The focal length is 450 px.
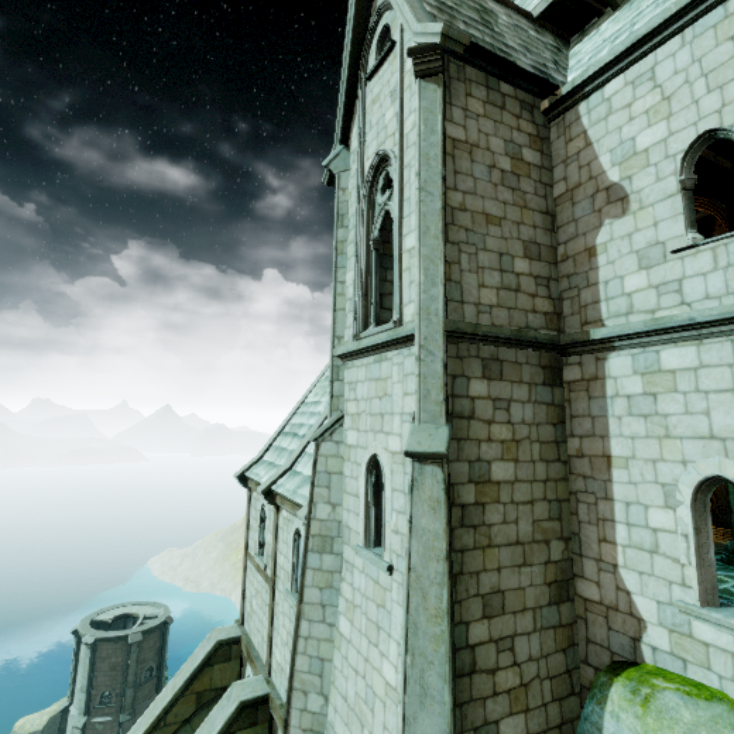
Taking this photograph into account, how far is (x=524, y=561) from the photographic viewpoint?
8048 millimetres

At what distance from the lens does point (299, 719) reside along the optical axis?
1023cm

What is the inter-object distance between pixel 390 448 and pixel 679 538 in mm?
4797

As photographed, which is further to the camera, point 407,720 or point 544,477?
point 544,477

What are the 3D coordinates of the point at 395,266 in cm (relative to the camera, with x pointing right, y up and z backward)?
(59, 204, -889)

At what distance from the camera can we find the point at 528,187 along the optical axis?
9.07 m

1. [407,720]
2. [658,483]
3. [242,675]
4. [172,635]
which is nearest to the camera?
[407,720]

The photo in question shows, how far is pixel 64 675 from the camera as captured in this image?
71825 millimetres

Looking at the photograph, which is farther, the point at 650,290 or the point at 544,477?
the point at 544,477

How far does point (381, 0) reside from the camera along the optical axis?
10.2 m

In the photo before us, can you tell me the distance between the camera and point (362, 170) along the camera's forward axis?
1071 centimetres

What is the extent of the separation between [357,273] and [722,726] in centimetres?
952

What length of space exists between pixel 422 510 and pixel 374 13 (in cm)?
1137

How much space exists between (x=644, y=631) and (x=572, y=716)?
2.04 metres

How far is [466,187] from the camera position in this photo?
8.28m

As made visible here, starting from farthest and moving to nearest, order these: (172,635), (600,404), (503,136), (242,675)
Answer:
1. (172,635)
2. (242,675)
3. (503,136)
4. (600,404)

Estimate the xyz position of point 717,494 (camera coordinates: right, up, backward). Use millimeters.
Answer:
(11507, -4126, -14833)

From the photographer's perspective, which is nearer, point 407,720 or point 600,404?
point 407,720

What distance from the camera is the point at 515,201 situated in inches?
349

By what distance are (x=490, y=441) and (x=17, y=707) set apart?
85.7 m

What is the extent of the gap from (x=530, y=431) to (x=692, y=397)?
8.51 feet

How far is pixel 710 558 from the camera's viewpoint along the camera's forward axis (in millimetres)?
6695

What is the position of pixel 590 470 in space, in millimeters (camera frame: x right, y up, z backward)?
(4119, -1871, -8335)
